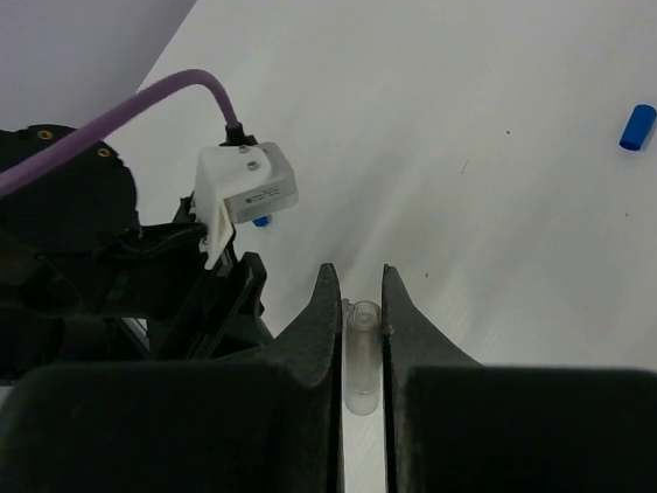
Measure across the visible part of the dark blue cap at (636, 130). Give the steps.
Real span ≈ 3.5 cm
Opposite edges: (628, 148), (649, 105)
Span in pixels = sqrt((649 - 628)^2 + (148 - 105)^2) = 48 px
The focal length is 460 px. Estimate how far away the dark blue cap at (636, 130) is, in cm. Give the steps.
Distance from the camera = focal length * real span / span in pixels = 460 * 3.5 / 48 = 33.5 cm
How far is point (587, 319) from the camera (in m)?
0.309
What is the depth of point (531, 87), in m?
0.386
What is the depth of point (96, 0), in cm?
63.4
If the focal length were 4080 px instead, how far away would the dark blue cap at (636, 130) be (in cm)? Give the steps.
Distance from the camera = focal length * real span / span in pixels = 4080 * 3.5 / 48 = 297.5 cm
